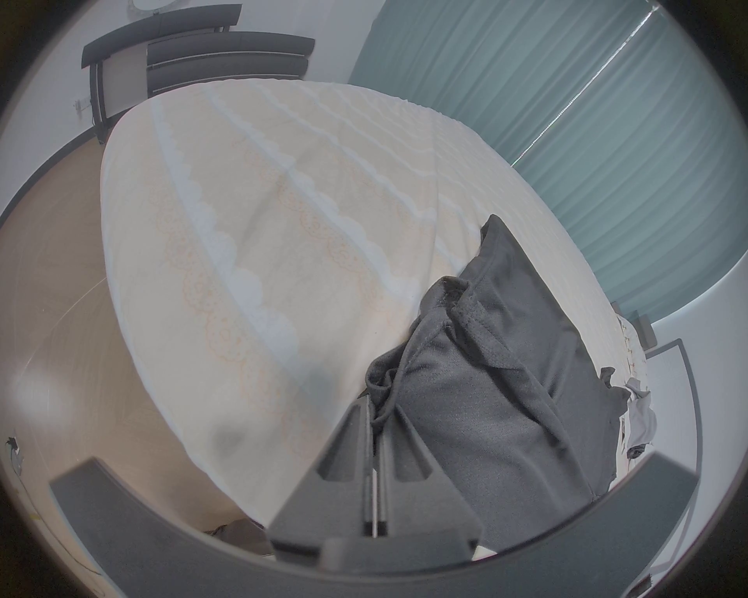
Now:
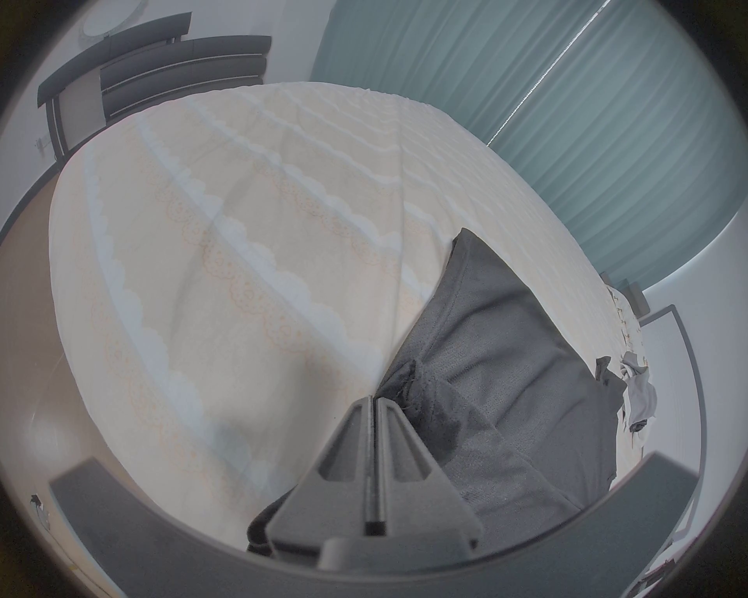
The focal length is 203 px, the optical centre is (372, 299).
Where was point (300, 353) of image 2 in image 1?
[355, 273]
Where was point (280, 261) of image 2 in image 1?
[342, 208]
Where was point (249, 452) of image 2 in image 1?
[298, 344]
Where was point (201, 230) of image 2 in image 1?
[277, 174]
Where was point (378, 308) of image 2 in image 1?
[416, 258]
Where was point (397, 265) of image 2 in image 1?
[432, 233]
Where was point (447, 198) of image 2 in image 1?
[472, 198]
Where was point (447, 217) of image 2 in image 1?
[473, 212]
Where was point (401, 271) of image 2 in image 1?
[434, 239]
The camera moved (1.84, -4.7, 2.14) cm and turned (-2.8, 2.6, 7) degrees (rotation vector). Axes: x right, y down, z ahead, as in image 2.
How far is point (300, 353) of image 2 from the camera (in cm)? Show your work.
Match in image 1: (355, 273)
Lens distortion: small
With the camera's turn undone = (355, 273) rotated by (2.8, -2.6, -7) degrees = (342, 266)
Parallax in y = 266 - 353 = -87 px
Pixels from centre = 266 - 299 = -33 px
Depth = (focal length * move down - pixels from centre * move ahead) / parallax = (203 * (-4.7) - (-33) * 2.14) / (-87) = (-954.1 - (-70.62)) / (-87) = -883.48 / (-87) = 10.2 cm
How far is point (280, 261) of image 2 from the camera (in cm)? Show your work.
Match in image 1: (342, 208)
Lens distortion: small
With the camera's turn undone = (342, 208) rotated by (2.8, -2.6, -7) degrees = (320, 200)
Parallax in y = 200 - 261 = -61 px
Pixels from centre = 200 - 299 = -99 px
Depth = (focal length * move down - pixels from centre * move ahead) / parallax = (203 * (-4.7) - (-99) * 2.14) / (-61) = (-954.1 - (-211.86)) / (-61) = -742.24 / (-61) = 12.2 cm
